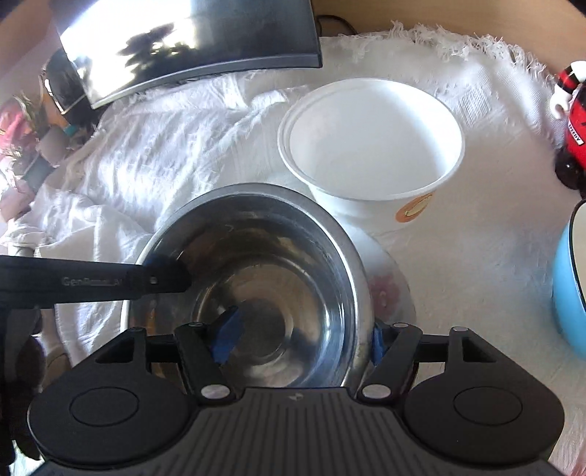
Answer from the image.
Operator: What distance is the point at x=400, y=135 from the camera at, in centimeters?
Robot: 23.0 centimeters
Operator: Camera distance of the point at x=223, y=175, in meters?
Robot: 0.259 meters
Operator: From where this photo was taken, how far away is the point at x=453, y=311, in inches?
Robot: 7.2 inches
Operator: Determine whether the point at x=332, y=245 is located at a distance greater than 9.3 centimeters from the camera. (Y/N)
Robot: Y
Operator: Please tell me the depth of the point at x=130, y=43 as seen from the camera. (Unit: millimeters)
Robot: 323 millimeters
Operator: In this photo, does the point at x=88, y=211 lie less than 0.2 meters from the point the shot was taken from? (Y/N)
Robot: N
